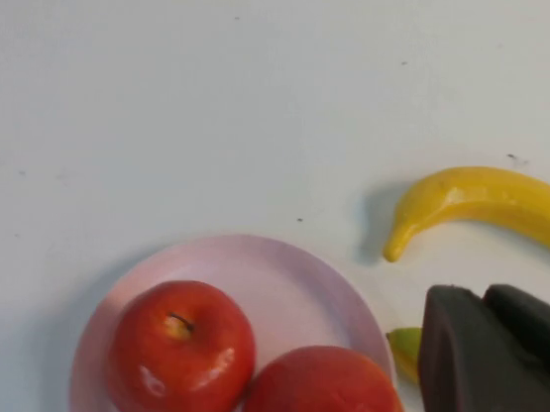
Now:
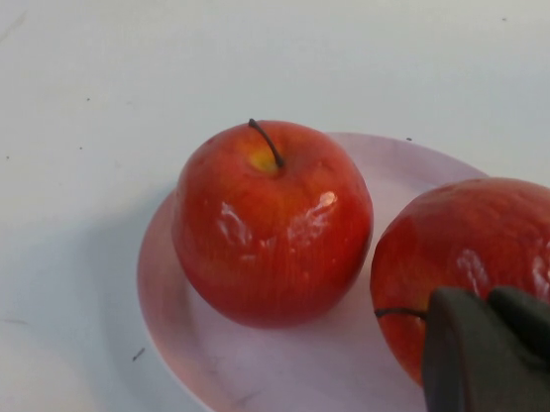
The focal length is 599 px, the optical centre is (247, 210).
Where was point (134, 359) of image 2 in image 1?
out of view
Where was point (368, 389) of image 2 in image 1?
out of view
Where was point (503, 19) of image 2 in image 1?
[408, 66]
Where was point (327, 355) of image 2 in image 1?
out of view
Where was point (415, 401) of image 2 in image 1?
out of view
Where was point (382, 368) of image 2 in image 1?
out of view
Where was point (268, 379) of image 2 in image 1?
out of view
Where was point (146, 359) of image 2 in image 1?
out of view
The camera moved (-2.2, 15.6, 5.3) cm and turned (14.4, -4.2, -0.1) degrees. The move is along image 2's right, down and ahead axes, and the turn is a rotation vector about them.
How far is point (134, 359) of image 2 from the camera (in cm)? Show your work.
Match in image 1: out of view, so can't triangulate
Estimated depth ≈ 24.0 cm
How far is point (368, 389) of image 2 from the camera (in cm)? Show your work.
Match in image 1: out of view, so can't triangulate
Estimated depth ≈ 23.0 cm
